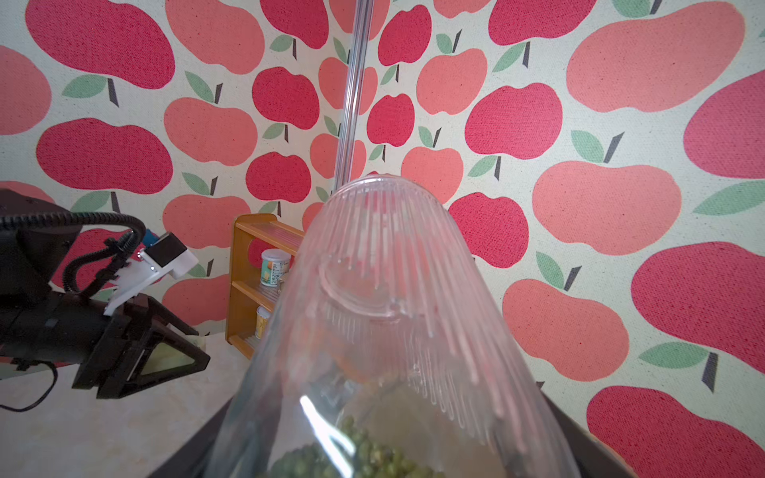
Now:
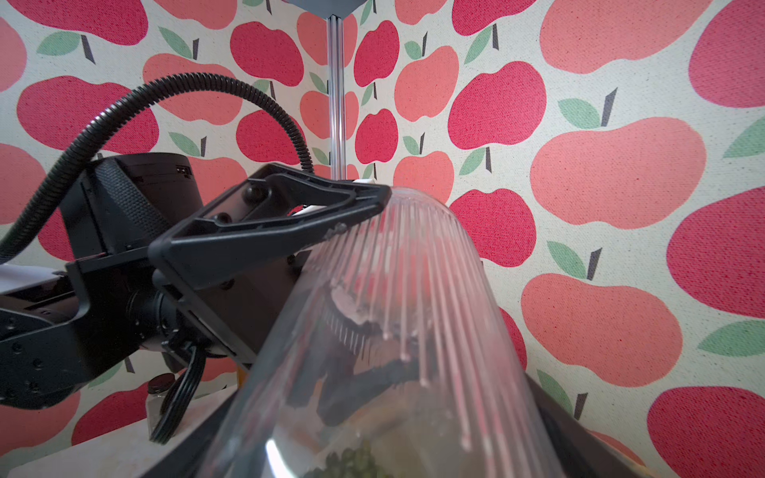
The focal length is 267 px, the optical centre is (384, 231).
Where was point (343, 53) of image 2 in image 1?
[370, 25]
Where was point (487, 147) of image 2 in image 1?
[498, 156]
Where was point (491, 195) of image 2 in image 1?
[494, 201]
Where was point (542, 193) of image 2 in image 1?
[540, 209]
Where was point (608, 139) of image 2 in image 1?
[606, 175]
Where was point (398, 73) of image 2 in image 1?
[424, 63]
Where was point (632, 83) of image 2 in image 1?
[637, 131]
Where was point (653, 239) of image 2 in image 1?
[624, 267]
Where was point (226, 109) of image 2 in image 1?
[246, 59]
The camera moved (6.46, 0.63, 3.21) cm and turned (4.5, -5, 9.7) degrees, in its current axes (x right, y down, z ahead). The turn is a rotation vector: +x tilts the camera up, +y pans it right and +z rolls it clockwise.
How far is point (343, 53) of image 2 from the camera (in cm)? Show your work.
In image 1: (370, 25)
Lens distortion: small, but non-square pixels can throw off triangulation
Depth by eye ≈ 85.0 cm
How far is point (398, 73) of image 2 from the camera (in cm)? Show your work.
In image 1: (424, 63)
Lens distortion: small, but non-square pixels can throw off triangulation
Depth by eye ≈ 68.0 cm
